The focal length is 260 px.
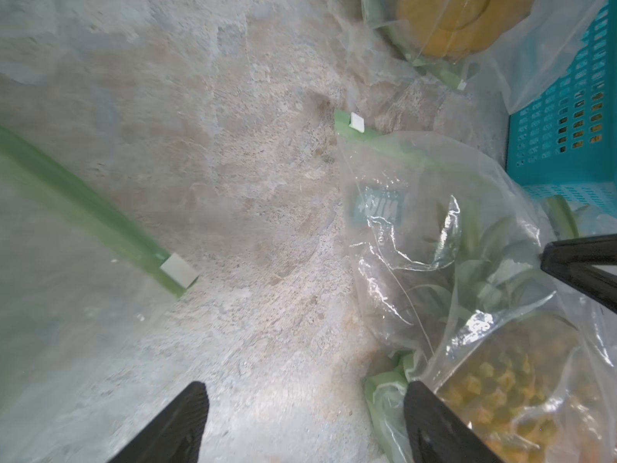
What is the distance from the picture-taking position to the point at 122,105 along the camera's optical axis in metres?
0.127

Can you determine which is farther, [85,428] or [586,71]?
[586,71]

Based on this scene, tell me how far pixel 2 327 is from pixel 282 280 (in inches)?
4.94

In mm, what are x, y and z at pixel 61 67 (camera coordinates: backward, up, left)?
(-116, 67, 108)

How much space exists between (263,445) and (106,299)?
0.405 ft

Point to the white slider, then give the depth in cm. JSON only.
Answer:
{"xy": [357, 120], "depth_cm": 20.5}

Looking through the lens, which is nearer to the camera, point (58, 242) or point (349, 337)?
point (58, 242)

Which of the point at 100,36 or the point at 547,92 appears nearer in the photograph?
the point at 100,36

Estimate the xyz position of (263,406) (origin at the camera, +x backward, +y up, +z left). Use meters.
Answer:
(-0.159, -0.104, 0.028)

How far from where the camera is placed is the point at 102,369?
119 mm

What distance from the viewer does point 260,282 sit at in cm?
16.0

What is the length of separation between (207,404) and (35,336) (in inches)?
3.22

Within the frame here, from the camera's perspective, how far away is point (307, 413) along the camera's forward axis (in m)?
0.176

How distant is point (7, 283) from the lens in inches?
4.10

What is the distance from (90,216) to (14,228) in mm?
25

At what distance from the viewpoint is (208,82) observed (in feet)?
0.487

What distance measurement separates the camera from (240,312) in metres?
0.153

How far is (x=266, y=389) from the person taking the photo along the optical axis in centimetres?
16.0
